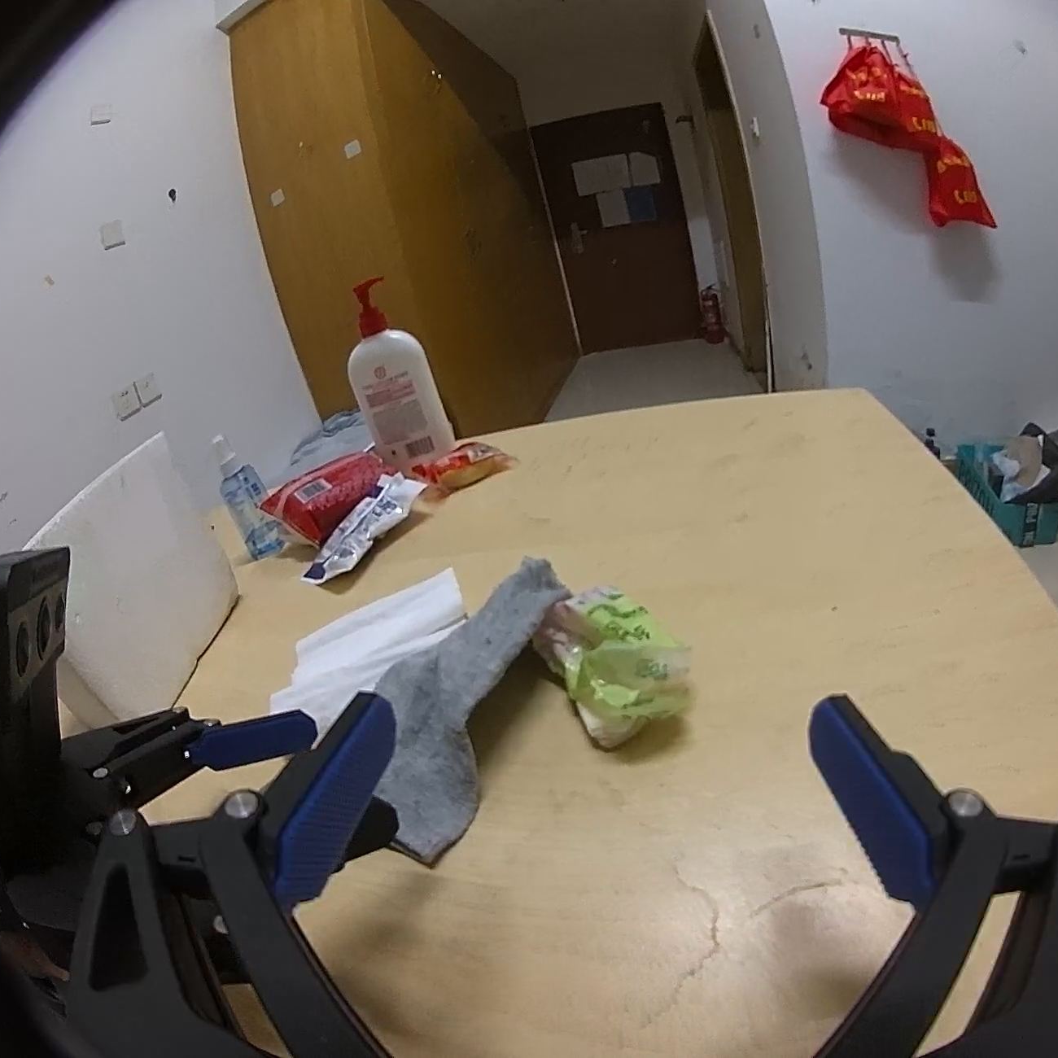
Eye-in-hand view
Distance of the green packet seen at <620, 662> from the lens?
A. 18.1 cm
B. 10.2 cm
A
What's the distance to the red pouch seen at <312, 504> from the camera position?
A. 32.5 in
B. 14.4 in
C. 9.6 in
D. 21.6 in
B
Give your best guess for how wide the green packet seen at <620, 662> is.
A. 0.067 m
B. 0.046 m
B
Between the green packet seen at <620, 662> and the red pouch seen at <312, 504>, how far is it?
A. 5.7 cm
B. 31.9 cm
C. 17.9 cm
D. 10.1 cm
B
